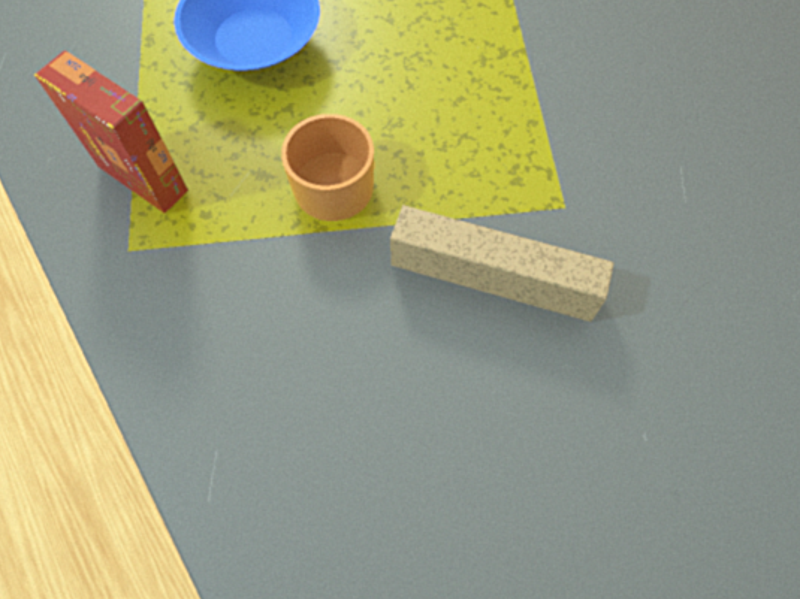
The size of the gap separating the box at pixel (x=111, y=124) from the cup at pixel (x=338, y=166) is 6 cm.
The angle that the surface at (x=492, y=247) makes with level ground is 0 degrees.
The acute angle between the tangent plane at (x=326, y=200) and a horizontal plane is 88 degrees.
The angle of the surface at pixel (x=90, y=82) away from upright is 90 degrees.
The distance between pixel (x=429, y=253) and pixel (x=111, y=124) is 18 cm.
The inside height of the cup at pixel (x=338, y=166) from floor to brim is 3 cm.
